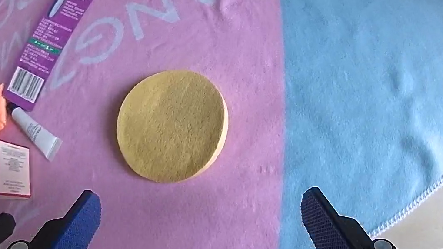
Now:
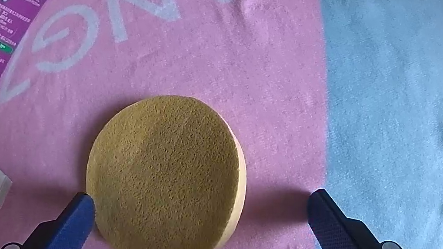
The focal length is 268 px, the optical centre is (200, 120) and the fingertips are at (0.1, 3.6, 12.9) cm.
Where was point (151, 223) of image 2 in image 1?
[168, 148]
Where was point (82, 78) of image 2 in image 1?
[114, 66]
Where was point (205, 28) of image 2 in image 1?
[196, 24]
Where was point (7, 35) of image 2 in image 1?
[54, 41]
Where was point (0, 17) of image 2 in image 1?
[48, 29]
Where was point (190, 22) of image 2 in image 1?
[186, 21]
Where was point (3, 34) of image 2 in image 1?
[51, 40]
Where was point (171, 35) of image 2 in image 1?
[173, 31]
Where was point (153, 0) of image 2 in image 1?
[160, 9]
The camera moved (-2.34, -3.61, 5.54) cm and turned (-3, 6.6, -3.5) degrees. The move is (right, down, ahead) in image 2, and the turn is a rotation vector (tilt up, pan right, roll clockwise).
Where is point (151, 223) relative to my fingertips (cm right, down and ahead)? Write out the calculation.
In image 1: (168, 148)
Lens distortion: small
Corrected for the turn = (168, 148) rotated by (3, -6.6, 3.5) degrees = (135, 131)
Shift in y = 131 - 223 = -92 px
Pixels from centre = 131 - 120 = 11 px
Depth = (focal length * move down - pixels from centre * move ahead) / shift = (268 * (-3.61) - 11 * 5.54) / (-92) = (-967.48 - 60.94) / (-92) = -1028.42 / (-92) = 11.2 cm
Right of the camera ~ -2.2 cm
Down from the camera ~ 4.6 cm
Offset = (right, down, depth) - fingertips = (-2.2, 4.6, 11.2) - (0.1, 3.6, 12.9) = (-2.3, 1.0, -1.7) cm
Between the fingers? maybe
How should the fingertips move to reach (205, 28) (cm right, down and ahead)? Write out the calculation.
In image 1: (196, 24)
Lens distortion: small
Corrected for the turn = (196, 24) rotated by (3, -6.6, 3.5) degrees = (171, 6)
Shift in x = 171 - 205 = -34 px
Pixels from centre = 171 - 200 = -29 px
Depth = (focal length * move right - pixels from centre * move ahead) / shift = (268 * (-2.34) - (-29) * 5.54) / (-34) = (-627.12 - (-160.66)) / (-34) = -466.46 / (-34) = 13.7 cm
Right of the camera ~ 0.2 cm
Down from the camera ~ -4.9 cm
Offset = (right, down, depth) - fingertips = (0.2, -4.9, 13.7) - (0.1, 3.6, 12.9) = (0.1, -8.5, 0.8) cm
Between the fingers? no
